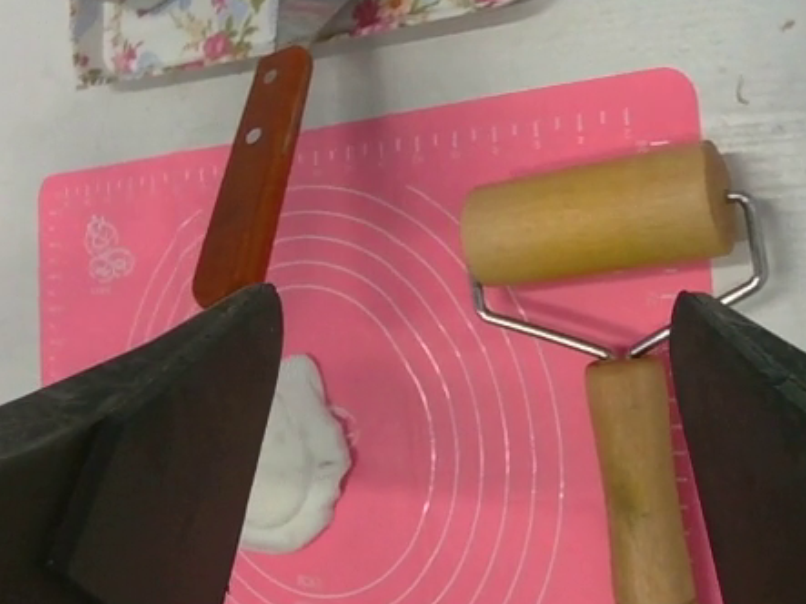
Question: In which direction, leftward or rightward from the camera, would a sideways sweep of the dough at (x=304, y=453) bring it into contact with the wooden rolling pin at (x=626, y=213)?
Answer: rightward

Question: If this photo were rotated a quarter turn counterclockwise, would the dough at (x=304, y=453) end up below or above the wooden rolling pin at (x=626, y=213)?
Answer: below

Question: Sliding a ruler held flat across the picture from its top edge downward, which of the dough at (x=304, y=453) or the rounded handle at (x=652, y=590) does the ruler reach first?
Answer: the dough

